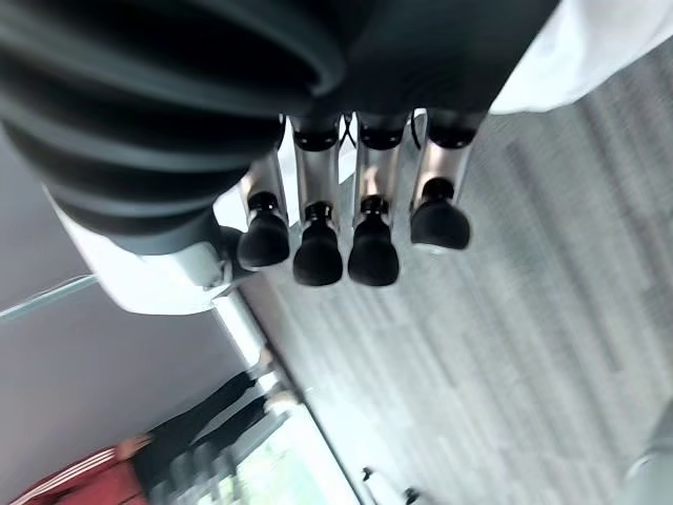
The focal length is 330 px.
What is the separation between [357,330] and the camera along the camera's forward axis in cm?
120.2

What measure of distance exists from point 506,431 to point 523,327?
371mm

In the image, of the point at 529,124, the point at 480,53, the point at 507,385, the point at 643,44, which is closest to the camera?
the point at 480,53

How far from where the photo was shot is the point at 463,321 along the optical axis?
901 millimetres

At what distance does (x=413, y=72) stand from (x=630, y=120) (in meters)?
0.692

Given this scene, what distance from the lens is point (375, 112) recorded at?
0.249 feet

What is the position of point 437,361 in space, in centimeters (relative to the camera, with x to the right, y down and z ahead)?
(35.9, 28.4, 101.6)

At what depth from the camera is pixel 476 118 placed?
0.088m

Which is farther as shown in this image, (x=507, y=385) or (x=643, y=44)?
(x=507, y=385)

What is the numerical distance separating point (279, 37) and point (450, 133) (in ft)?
0.198

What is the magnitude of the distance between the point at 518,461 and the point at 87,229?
1.248 meters

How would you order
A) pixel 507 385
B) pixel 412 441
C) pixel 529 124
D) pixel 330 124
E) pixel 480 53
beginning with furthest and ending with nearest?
pixel 412 441, pixel 507 385, pixel 529 124, pixel 330 124, pixel 480 53

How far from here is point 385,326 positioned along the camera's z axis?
3.592ft

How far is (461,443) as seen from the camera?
3.612 ft

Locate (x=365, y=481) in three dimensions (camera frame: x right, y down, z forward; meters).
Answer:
(0.220, 1.040, 1.631)

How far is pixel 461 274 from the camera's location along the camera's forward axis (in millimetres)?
843

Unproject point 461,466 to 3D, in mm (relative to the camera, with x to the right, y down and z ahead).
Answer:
(485, 684, 1152)

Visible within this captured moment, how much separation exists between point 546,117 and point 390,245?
2.190 feet

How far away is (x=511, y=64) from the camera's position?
0.225 ft

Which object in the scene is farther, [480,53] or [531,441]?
[531,441]

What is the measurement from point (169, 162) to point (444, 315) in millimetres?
957

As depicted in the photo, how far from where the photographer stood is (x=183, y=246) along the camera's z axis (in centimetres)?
9.0
